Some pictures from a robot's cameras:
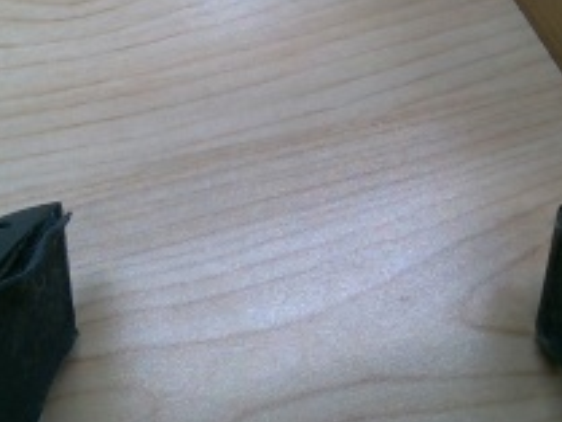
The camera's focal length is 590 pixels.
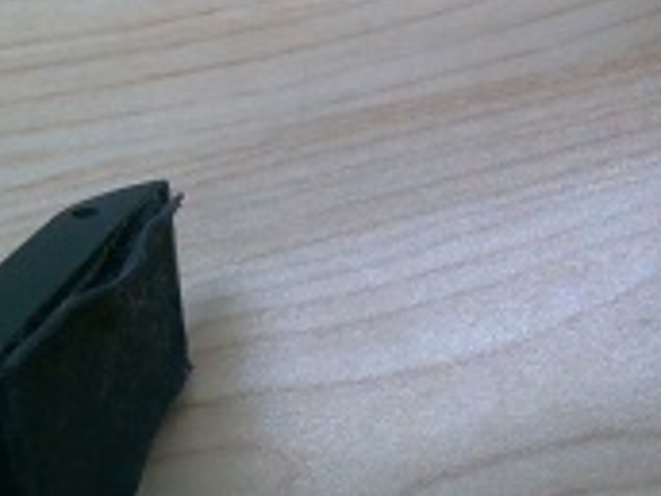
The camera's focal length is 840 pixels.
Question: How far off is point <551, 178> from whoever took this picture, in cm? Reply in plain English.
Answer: 11.0 cm, roughly.

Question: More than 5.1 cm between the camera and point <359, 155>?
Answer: Yep

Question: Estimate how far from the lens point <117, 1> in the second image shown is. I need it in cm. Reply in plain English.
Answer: 13.0 cm, roughly.

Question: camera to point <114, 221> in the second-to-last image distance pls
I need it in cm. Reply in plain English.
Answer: I'd say 10.9 cm.

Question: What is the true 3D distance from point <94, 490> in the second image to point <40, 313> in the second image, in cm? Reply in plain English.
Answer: 1.7 cm or so.

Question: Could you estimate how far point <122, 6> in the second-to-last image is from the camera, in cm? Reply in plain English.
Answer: Point <122, 6> in the second-to-last image sits about 13.5 cm away.

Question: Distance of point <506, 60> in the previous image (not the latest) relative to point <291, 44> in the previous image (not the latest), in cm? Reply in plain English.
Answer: It's about 4.7 cm.

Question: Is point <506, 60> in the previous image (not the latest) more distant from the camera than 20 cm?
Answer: Nope

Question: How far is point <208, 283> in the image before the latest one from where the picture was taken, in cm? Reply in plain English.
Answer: Approximately 10.4 cm.

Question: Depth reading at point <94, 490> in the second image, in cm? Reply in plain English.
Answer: Somewhere near 7.5 cm.

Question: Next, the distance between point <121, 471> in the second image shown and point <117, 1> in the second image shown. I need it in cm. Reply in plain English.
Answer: Estimated: 7.8 cm.

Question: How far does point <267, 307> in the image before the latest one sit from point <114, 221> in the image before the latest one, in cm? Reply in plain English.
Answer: 3.3 cm or so.

